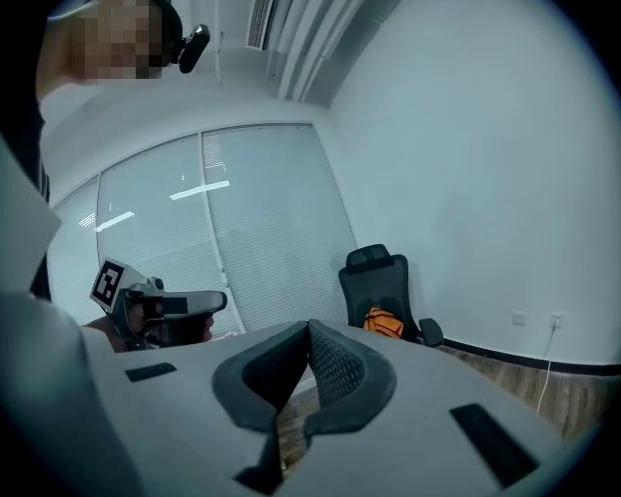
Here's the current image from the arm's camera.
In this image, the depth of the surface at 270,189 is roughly 112.0 cm.
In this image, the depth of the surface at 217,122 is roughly 101.1 cm.
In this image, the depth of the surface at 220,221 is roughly 97.5 cm.
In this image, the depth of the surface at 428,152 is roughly 67.1 cm.
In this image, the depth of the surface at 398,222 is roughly 100.3 cm.
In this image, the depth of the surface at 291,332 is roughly 9.2 cm.
